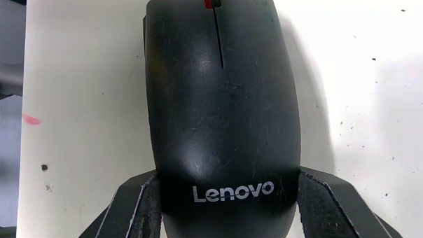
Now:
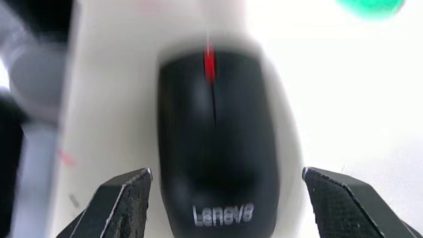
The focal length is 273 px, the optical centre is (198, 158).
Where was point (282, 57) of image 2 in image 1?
out of view
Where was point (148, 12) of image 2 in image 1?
out of view
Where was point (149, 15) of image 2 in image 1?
out of view
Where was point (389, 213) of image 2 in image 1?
on the gripper
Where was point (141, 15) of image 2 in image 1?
out of view
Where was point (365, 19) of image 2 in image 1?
out of view
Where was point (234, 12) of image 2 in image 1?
out of view
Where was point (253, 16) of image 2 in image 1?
out of view
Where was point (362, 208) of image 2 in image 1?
on the gripper
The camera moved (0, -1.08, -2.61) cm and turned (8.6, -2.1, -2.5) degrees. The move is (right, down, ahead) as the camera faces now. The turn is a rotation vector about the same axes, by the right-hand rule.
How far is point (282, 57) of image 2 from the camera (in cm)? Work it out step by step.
Match in image 1: out of view, so can't triangulate
Estimated depth ≈ 16.8 cm
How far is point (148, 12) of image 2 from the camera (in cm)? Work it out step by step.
Match in image 1: out of view, so can't triangulate
Estimated depth ≈ 18.1 cm
